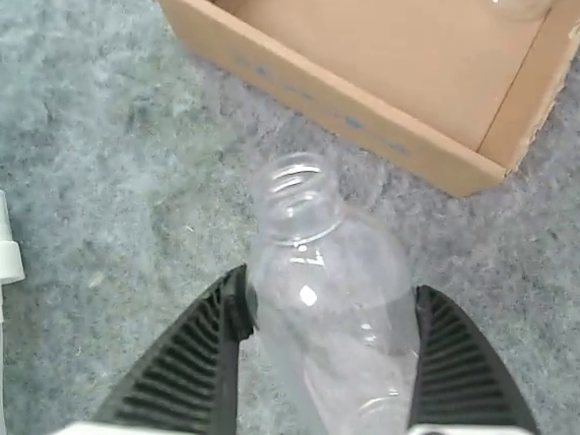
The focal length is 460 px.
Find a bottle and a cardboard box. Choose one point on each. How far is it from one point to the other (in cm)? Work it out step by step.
Bottle: at (330, 294), depth ≈ 12.2 cm
Cardboard box: at (404, 65), depth ≈ 23.9 cm
Offset across the image ≈ 10.6 cm
Depth offset = 23.9 - 12.2 = 11.7 cm
Distance = sqrt(offset across the image^2 + depth offset^2) = sqrt(10.6^2 + 11.7^2) = 15.8 cm
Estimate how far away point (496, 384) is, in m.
0.090
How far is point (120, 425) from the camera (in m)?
0.078
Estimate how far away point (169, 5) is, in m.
0.190
